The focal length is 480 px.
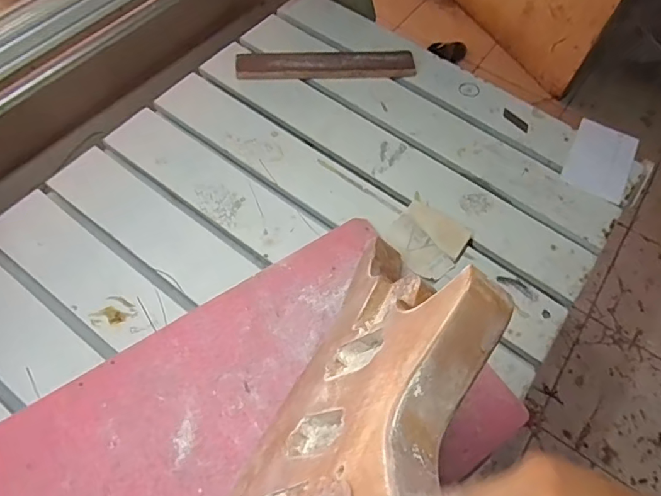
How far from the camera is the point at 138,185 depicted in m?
0.691

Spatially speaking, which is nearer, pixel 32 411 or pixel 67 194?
pixel 32 411

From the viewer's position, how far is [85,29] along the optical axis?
2.016 feet

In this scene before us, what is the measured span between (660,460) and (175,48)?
1.592 meters

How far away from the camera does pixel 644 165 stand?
765 millimetres

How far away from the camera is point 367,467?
29.3 centimetres

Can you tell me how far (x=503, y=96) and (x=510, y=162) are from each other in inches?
5.55

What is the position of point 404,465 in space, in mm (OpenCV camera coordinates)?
(44, 131, 286)

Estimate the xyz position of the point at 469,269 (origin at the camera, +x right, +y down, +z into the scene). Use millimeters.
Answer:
(101, 15, 348)

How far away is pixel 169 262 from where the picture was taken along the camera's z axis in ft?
2.101

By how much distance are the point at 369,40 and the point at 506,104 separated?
0.264 m

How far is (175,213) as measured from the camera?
0.675 metres

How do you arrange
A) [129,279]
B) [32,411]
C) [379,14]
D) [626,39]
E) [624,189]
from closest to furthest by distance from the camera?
[32,411] → [129,279] → [624,189] → [626,39] → [379,14]

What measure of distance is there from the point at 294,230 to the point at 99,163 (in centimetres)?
31.1

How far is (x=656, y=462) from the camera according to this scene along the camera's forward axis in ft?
4.210

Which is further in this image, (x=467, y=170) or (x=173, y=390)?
(x=467, y=170)

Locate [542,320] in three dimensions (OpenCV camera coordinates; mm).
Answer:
(277, 95, 623)

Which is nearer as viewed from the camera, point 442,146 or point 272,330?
point 272,330

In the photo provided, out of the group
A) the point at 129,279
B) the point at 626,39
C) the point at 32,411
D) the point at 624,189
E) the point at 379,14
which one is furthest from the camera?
the point at 379,14

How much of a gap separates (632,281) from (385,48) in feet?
3.907

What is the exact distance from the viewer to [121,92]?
3.143 feet

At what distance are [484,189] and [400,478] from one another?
0.539 m

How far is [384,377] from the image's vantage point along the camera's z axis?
34.9 cm
